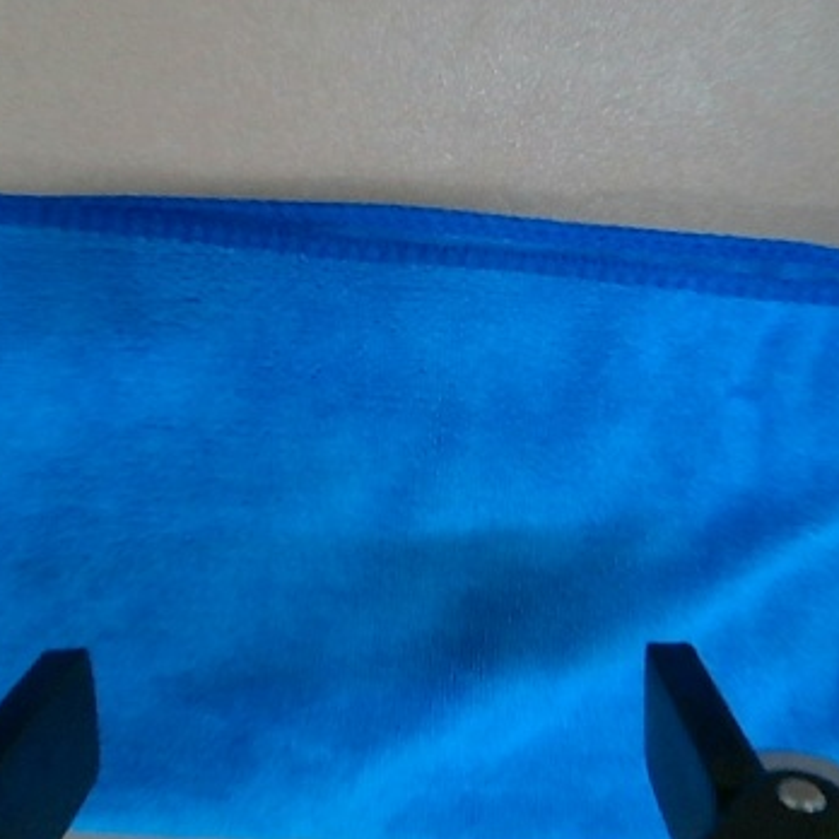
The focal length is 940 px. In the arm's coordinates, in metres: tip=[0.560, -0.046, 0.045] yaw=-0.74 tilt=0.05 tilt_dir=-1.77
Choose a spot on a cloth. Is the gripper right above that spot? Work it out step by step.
Cloth: pixel (365, 483)
Where the gripper would land: (377, 558)
Error right in the image ~ -0.002 m
Error up in the image ~ 0.017 m
Image right, in the arm's axes = (cos(yaw), sin(yaw)) = (cos(-0.74), sin(-0.74)) = (0.738, -0.674)
Image up, in the arm's axes = (-sin(yaw), cos(yaw)) = (0.674, 0.738)
Move = error right * image right + error up * image up = -0.002 * (0.738, -0.674) + 0.017 * (0.674, 0.738) = (0.010, 0.014) m
Target = tip + move = (0.560, -0.046) + (0.010, 0.014) = (0.570, -0.032) m
Distance to move = sqrt(0.010**2 + 0.014**2) = 0.017 m
Lined up (within 0.02 m)? 0.017 < 0.02, so yes
